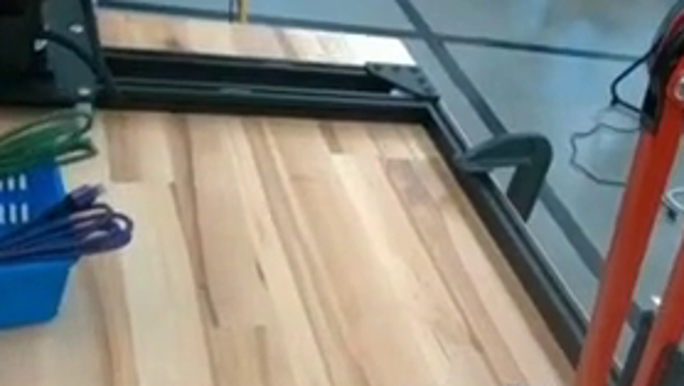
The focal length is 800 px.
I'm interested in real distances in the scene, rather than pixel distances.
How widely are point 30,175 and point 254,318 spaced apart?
0.548 ft

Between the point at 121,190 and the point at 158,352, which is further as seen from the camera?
the point at 121,190

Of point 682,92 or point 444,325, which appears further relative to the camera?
point 444,325

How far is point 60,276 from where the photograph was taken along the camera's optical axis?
1.495ft

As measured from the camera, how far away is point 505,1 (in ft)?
12.38

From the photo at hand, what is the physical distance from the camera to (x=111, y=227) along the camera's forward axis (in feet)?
1.51

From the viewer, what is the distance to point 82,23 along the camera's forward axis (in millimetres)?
694

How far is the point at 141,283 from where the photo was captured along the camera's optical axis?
1.740 feet

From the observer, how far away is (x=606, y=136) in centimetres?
290.1

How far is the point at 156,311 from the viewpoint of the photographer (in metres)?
0.51

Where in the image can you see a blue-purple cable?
[75,227]

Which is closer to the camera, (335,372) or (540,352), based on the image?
(335,372)

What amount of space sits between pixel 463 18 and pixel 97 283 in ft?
10.36

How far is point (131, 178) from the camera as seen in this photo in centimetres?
62.1

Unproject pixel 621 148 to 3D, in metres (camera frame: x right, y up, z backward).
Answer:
(1.006, 0.158, -2.834)

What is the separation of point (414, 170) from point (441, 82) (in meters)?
2.30

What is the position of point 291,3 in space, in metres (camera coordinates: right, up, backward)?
(-0.188, 0.728, -3.233)

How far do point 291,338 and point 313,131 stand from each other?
0.859 ft
